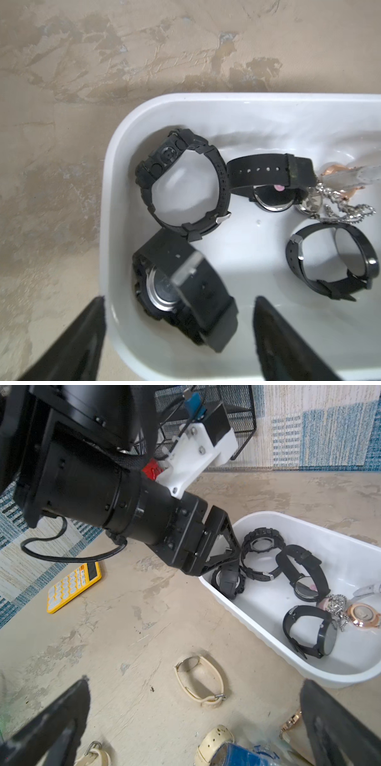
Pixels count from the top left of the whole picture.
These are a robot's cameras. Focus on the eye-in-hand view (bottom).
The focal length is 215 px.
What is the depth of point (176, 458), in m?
0.22
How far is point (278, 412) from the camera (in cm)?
49.3
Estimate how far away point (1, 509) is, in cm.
52.7
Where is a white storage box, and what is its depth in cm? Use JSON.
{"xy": [364, 561], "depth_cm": 27.0}
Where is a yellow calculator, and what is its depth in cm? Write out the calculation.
Position in the image: (75, 586)
Edges: (46, 604), (99, 565)
Size in pixels = √((99 - 46)² + (604 - 565)²) = 66 px
True size ≈ 14.5 cm
Distance from the camera = focal length · true size / size in pixels = 215 · 14.5 / 66 = 47.2 cm
